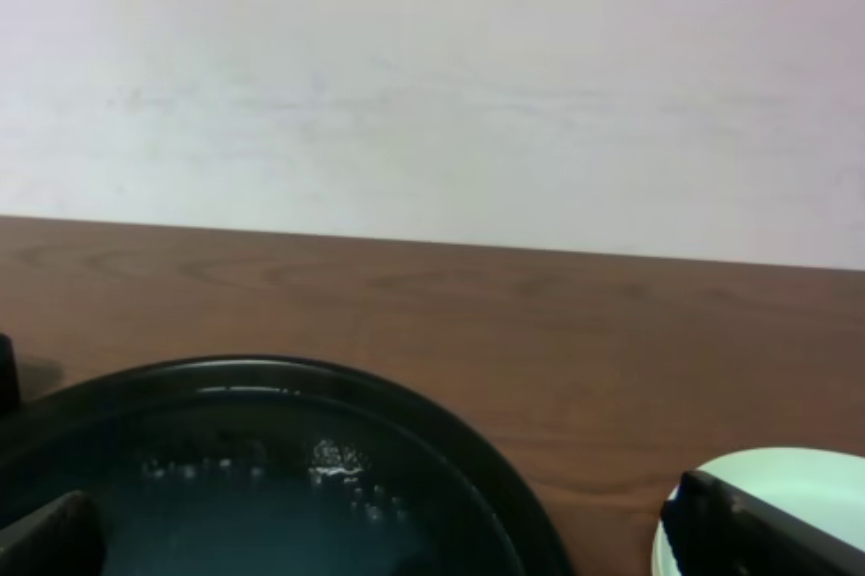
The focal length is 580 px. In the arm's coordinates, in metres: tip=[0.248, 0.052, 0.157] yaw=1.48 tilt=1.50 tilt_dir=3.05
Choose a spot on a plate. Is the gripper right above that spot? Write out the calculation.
Plate: pixel (860, 498)
Where the gripper would land: below the image
Error right in the image ≈ 0.235 m
Error up in the image ≈ 0.139 m
Image right, in the arm's axes = (cos(yaw), sin(yaw)) = (cos(1.48), sin(1.48)) = (0.091, 0.996)
Image up, in the arm's axes = (-sin(yaw), cos(yaw)) = (-0.996, 0.091)
Move = error right * image right + error up * image up = 0.235 * (0.091, 0.996) + 0.139 * (-0.996, 0.091) = (-0.117, 0.247) m
Goal = tip + move = (0.248, 0.052) + (-0.117, 0.247) = (0.131, 0.299) m
Length of the move = sqrt((-0.117)^2 + 0.247^2) = 0.273 m
Lined up (within 0.02 m)? 0.273 >= 0.02, so no
